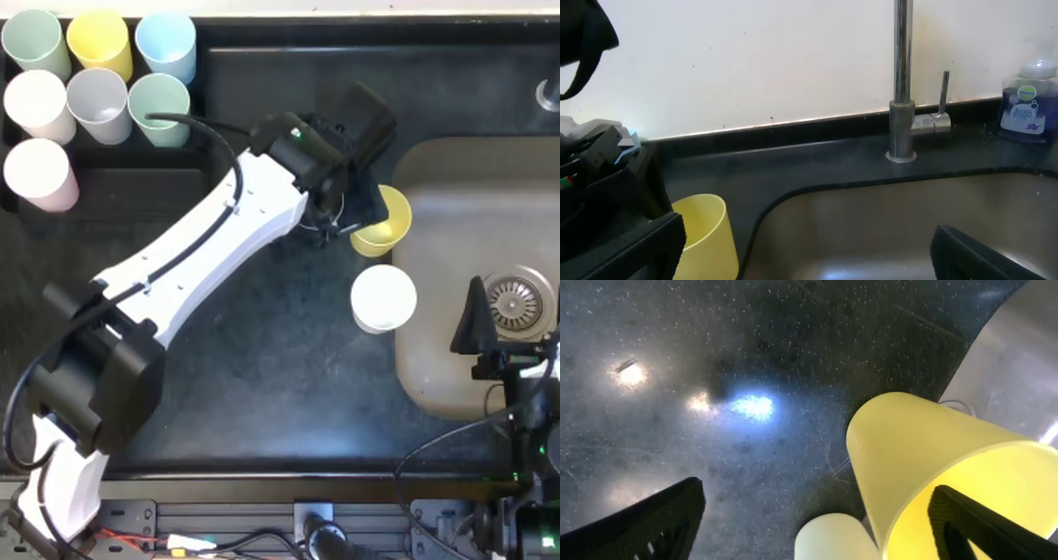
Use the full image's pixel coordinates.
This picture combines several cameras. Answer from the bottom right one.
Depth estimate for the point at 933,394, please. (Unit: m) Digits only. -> 0.167
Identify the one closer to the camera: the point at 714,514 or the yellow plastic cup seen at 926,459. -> yellow plastic cup seen at 926,459
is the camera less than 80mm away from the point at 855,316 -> Nope
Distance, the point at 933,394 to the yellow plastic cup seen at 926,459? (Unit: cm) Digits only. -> 9.2
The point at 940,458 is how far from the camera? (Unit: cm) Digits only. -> 8.7
